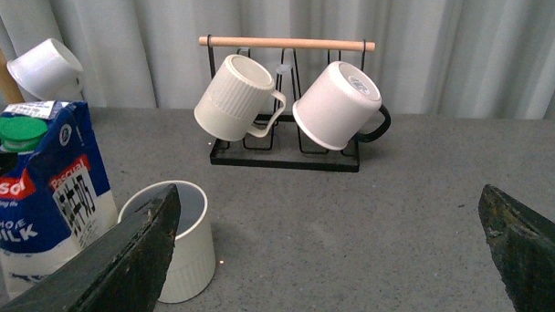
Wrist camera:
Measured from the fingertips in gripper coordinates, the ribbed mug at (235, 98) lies 84mm left, 151mm down and 338mm forward.
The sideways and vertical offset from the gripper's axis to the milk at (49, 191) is 182mm left and 108mm down.
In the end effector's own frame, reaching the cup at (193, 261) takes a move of 102mm left, 222mm down and 147mm forward.
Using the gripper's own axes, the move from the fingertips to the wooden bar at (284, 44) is 22mm left, 105mm down and 418mm forward.
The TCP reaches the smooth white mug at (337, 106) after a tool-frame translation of 46mm right, 150mm down and 319mm forward.
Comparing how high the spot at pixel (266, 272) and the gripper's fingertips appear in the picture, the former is lower.
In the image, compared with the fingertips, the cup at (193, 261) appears lower.
